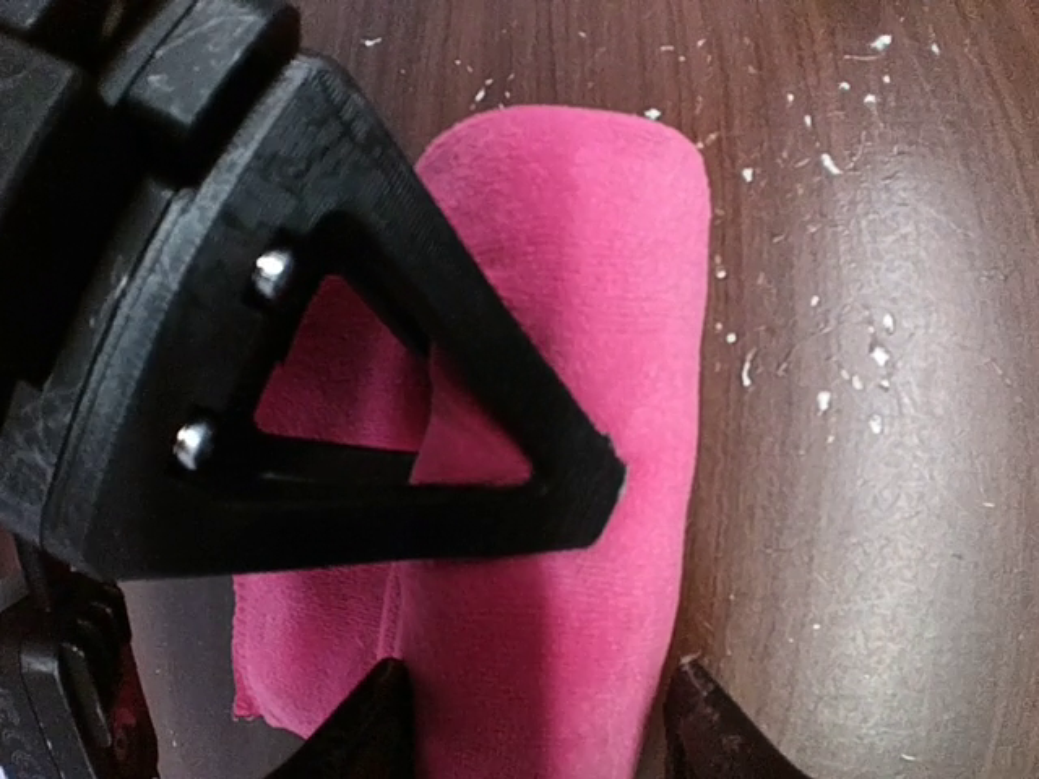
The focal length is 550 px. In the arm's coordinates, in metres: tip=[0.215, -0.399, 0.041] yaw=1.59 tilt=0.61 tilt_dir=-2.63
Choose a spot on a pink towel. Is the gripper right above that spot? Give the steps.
Pink towel: pixel (510, 680)
Where the gripper would land: (539, 689)
Offset right in the picture ~ -0.004 m
Offset up in the picture ~ 0.003 m
Picture right, in the arm's axes = (cos(yaw), sin(yaw)) = (cos(1.59), sin(1.59)) = (-0.019, 1.000)
Picture up, in the arm's axes = (-sin(yaw), cos(yaw)) = (-1.000, -0.019)
Move = offset right * picture right + offset up * picture up = -0.004 * (-0.019, 1.000) + 0.003 * (-1.000, -0.019) = (-0.003, -0.004) m
New position = tip + move = (0.215, -0.399) + (-0.003, -0.004) = (0.212, -0.403) m
Distance to move = sqrt((-0.003)**2 + (-0.004)**2) = 0.005 m
Lined up (within 0.02 m)? 0.005 < 0.02, so yes
